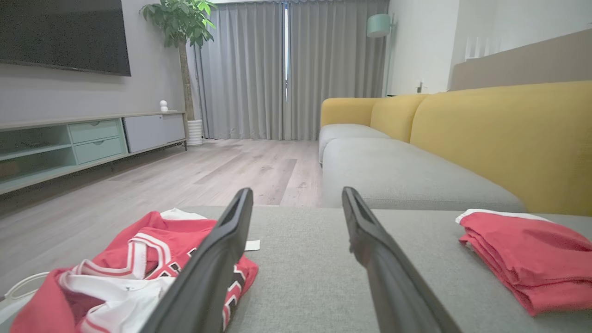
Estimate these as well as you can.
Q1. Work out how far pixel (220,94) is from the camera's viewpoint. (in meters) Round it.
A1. About 3.73 meters.

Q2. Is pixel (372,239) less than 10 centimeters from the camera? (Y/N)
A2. Y.

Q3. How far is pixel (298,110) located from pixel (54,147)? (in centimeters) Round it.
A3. About 294 centimeters.

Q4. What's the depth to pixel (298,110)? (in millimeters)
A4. About 3705 millimeters.

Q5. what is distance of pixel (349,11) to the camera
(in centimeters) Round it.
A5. About 325 centimeters.

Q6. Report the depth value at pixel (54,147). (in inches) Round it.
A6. About 57 inches.

